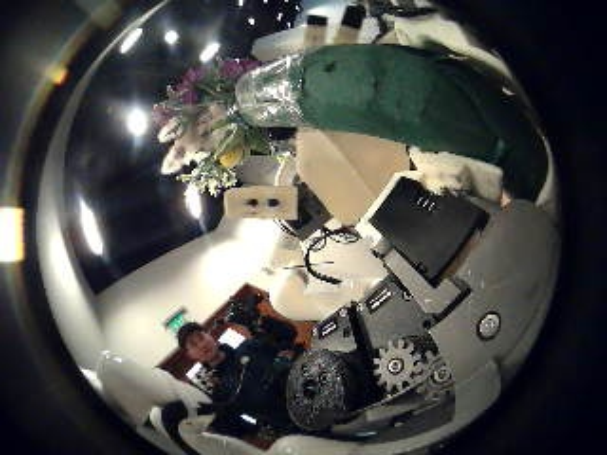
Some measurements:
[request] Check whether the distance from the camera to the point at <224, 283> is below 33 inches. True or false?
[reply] False
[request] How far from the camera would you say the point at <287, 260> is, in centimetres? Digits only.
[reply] 46.5
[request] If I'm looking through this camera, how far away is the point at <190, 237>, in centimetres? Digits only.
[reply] 257.8
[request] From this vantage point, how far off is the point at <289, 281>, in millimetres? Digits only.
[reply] 432
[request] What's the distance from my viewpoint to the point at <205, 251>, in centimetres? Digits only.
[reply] 218.0
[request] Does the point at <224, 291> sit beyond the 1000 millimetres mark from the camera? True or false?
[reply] True
